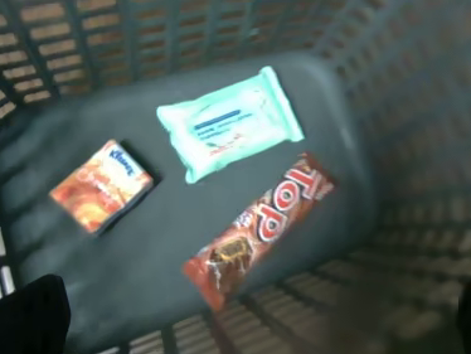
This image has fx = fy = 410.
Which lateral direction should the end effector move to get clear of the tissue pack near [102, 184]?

Right

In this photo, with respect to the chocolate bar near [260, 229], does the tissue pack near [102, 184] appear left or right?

Left

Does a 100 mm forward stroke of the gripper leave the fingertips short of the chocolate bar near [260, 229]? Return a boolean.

True

